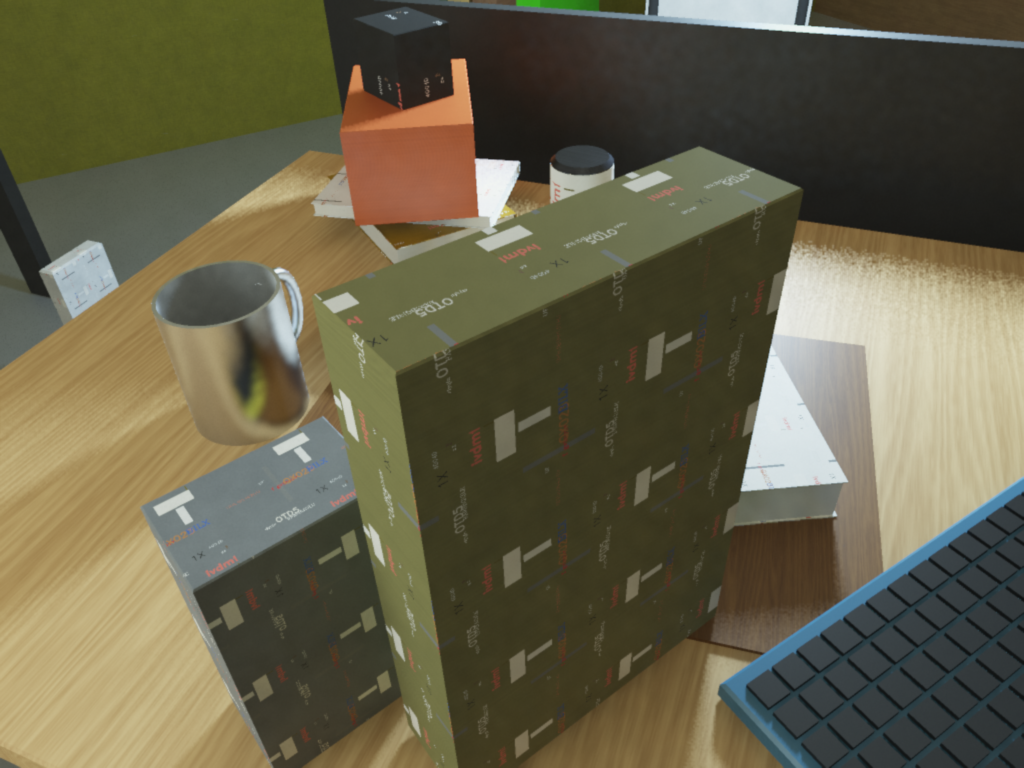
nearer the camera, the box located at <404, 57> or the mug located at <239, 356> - The mug.
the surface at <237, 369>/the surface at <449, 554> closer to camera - The surface at <449, 554>.
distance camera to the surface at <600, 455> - 31.5 cm.
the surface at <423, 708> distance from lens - 38.4 cm.
